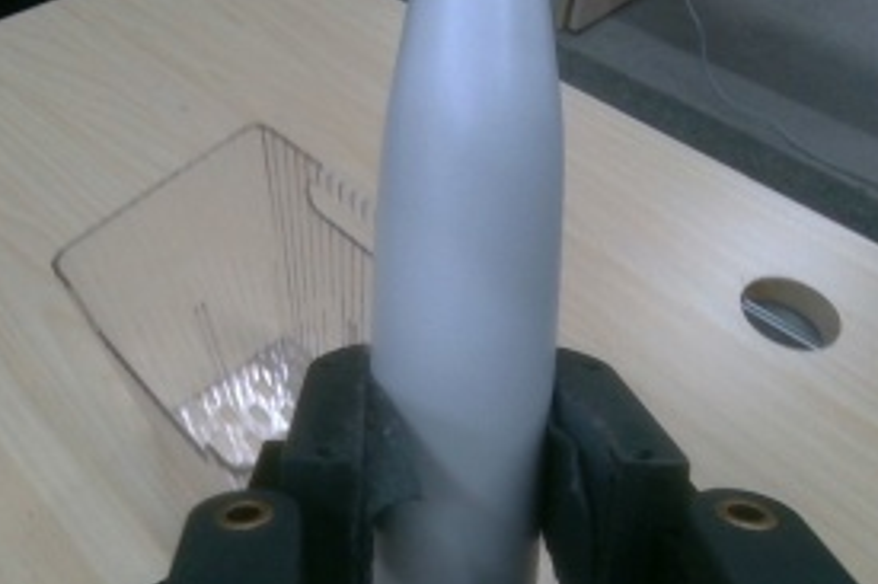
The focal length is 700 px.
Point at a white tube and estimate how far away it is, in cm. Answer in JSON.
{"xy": [470, 164], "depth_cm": 8.1}
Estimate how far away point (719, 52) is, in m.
1.734
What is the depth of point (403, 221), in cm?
8.5
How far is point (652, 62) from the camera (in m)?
1.704
